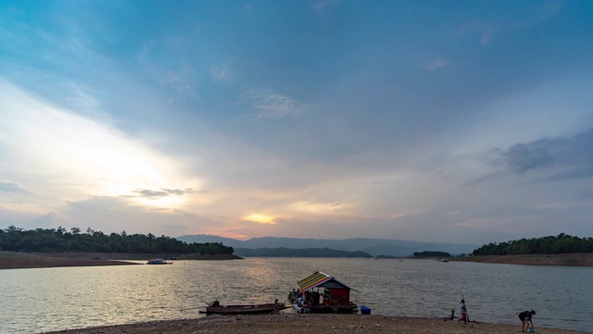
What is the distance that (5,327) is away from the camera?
29406 millimetres

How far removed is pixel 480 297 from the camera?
175ft

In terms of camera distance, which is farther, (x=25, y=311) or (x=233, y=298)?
(x=233, y=298)

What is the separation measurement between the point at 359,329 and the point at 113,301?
117 feet

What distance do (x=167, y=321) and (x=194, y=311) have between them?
7.59 meters

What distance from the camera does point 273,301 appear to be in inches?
1820

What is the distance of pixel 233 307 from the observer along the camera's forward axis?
36.6 metres

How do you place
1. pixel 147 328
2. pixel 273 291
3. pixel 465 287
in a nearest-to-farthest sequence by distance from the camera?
1. pixel 147 328
2. pixel 273 291
3. pixel 465 287

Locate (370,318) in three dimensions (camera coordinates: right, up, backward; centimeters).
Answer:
(691, -1421, -3184)

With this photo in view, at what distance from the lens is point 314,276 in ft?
141

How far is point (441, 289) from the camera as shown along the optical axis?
65875 millimetres

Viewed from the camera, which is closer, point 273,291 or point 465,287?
point 273,291

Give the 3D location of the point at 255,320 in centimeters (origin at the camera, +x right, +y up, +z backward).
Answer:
(-371, -1380, -3056)

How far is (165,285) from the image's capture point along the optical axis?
2621 inches

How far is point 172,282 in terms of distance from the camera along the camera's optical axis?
72.5 metres

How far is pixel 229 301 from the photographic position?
154 ft

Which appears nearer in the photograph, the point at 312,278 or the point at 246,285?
the point at 312,278

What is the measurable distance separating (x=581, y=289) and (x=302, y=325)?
6426 cm

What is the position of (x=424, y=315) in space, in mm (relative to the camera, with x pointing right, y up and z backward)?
(13938, -16152, -36875)

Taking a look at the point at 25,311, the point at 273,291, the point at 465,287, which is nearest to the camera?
the point at 25,311

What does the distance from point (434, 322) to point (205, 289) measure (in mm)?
41107

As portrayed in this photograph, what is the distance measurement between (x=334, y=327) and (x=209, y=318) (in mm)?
12675

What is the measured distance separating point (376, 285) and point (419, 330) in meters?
48.9
